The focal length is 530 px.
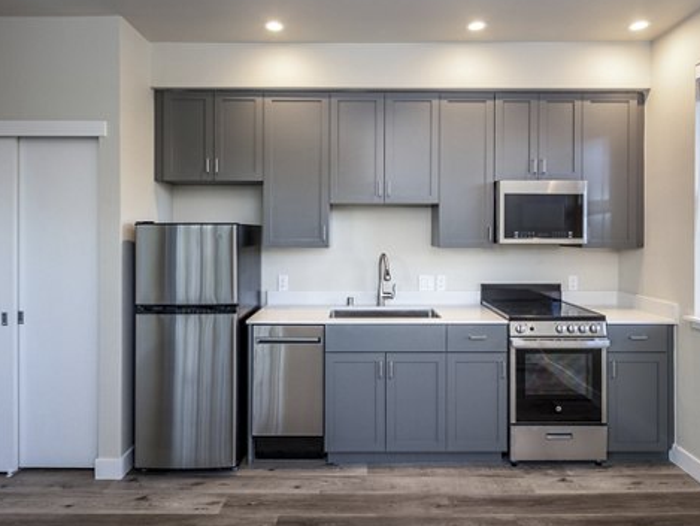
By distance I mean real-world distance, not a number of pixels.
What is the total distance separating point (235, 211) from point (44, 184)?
1187 mm

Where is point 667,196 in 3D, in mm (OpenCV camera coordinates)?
(1957, -408, 3191)

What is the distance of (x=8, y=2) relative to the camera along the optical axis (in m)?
2.91

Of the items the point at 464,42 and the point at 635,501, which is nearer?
the point at 635,501

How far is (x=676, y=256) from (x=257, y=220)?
8.97 ft

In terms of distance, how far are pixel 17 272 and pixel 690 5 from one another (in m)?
4.05

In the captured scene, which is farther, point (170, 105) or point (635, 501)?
point (170, 105)

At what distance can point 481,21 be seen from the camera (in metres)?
3.09

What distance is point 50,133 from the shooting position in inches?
120

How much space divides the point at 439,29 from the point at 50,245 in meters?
2.63

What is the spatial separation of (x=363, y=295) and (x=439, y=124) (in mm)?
1295

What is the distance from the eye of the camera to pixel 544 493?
2.81m

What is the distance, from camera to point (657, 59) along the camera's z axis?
330 centimetres

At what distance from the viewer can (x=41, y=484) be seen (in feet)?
9.81

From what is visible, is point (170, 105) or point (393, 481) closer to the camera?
point (393, 481)

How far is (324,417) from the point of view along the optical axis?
3.17m

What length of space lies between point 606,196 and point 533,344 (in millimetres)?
1183

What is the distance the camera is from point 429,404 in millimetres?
3153

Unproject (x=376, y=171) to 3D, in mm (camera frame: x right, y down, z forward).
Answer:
(181, -608, 3508)

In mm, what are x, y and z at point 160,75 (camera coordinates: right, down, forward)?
(-1220, -1208, 3465)

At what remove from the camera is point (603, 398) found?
3.09 meters
